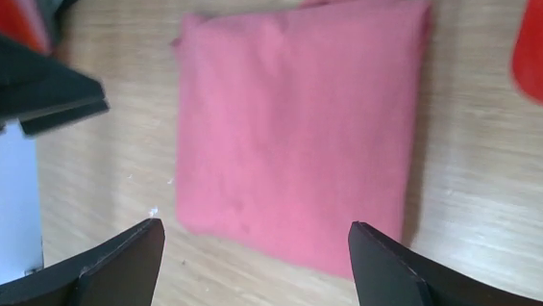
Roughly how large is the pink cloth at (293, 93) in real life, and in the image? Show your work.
Physical span: about 21.3 cm
Opposite edges: (273, 255), (305, 0)
Span in pixels = sqrt((305 - 273)^2 + (255 - 0)^2) = 257 px
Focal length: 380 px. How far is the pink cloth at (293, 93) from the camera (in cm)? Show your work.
Depth = focal length * physical span / span in pixels = 380 * 21.3 / 257 = 31.5 cm
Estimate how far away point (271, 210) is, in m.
0.313
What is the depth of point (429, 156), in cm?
27.0
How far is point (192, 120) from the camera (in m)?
0.361
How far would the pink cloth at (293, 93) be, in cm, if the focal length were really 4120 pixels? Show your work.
Depth = focal length * physical span / span in pixels = 4120 * 21.3 / 257 = 341.5 cm
